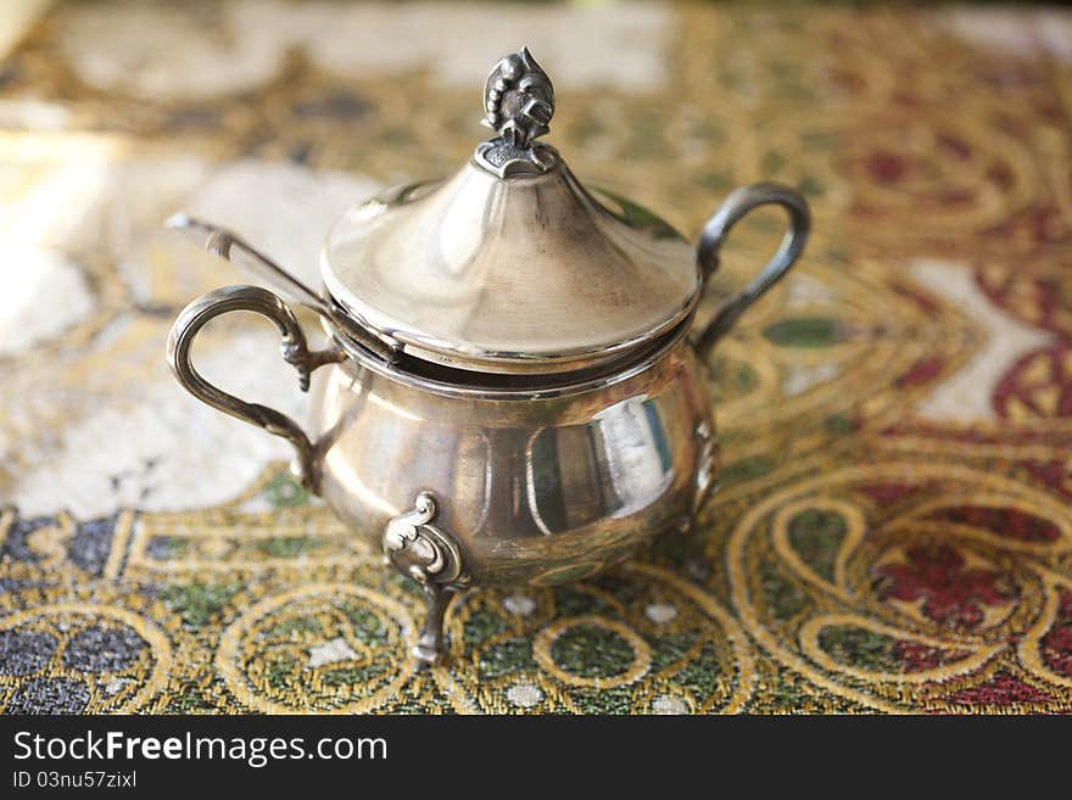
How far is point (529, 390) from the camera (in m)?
0.337
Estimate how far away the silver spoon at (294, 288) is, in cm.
33.5
